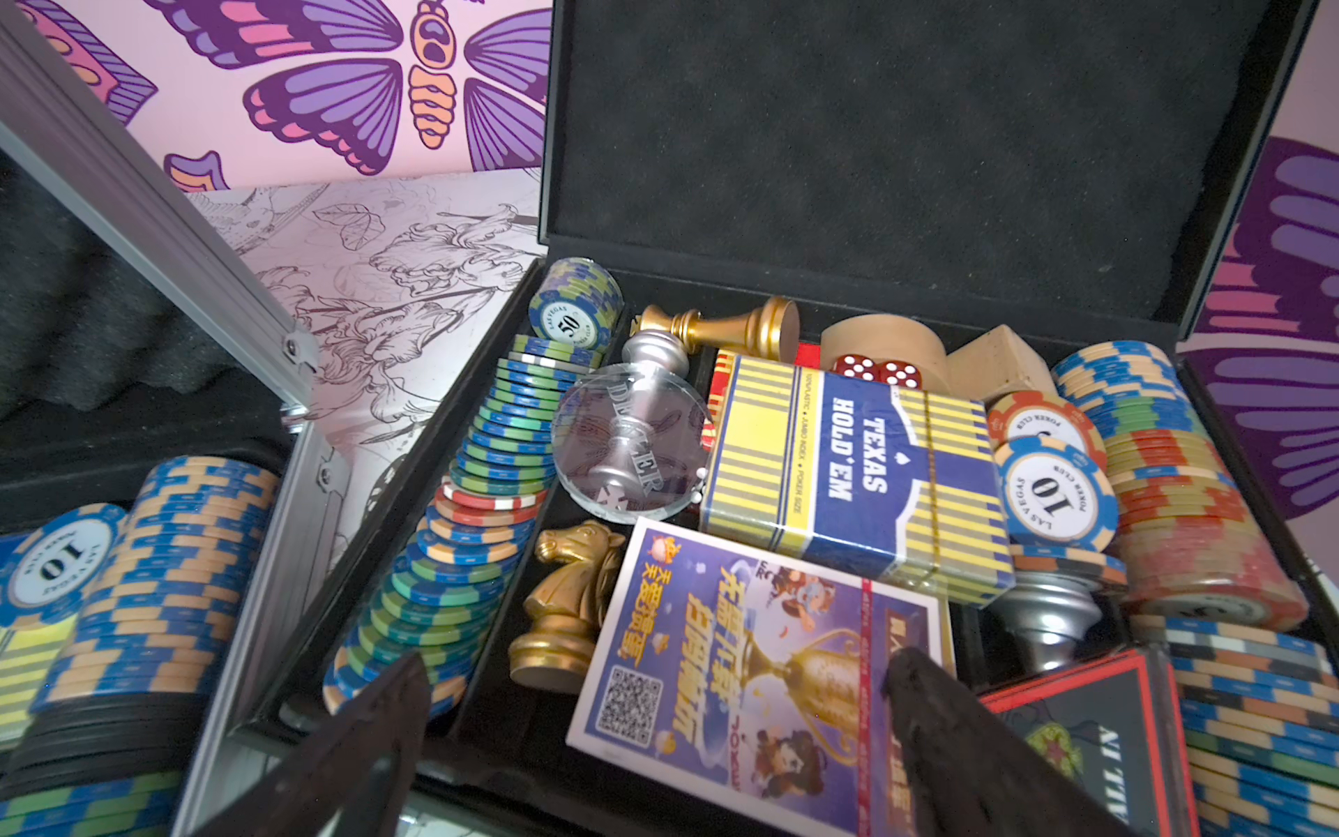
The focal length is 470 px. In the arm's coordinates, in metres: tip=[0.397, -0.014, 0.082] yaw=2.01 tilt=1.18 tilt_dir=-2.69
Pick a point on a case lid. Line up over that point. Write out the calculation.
Case lid: at (202, 268)
Going straight down, the gripper lands at: (663, 715)
Error right in the image ≈ -0.138 m
Error up in the image ≈ 0.098 m
Image right, in the arm's axes = (cos(yaw), sin(yaw)) = (cos(2.01), sin(2.01)) = (-0.425, 0.905)
Image up, in the arm's axes = (-sin(yaw), cos(yaw)) = (-0.905, -0.425)
Move = error right × image right + error up × image up = -0.138 × (-0.425, 0.905) + 0.098 × (-0.905, -0.425) = (-0.030, -0.167) m
Target = tip + move = (0.397, -0.014) + (-0.030, -0.167) = (0.367, -0.181) m
Length of the move = √((-0.030)² + (-0.167)²) = 0.170 m
Lined up to begin with (within 0.02 m)? 0.170 ≥ 0.02, so no
